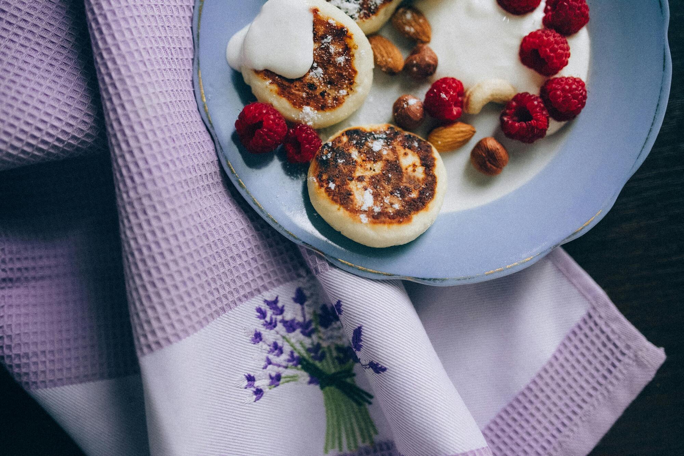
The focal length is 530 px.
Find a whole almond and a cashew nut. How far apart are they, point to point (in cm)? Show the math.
Whole almond: pixel (450, 136), depth ≈ 25.7 cm
Cashew nut: pixel (487, 94), depth ≈ 25.5 cm
Offset in the image plane ≈ 2.6 cm
Depth offset = 25.7 - 25.5 = 0.2 cm
Straight-line distance = √(offset in the image plane² + depth offset²) = √(2.6² + 0.2²) = 2.6 cm
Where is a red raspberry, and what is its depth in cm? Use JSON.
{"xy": [260, 127], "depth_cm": 23.4}
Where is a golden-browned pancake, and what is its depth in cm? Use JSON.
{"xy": [377, 184], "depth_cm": 24.3}
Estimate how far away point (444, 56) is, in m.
0.264
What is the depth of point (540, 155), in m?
0.268
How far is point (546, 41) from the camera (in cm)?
24.9
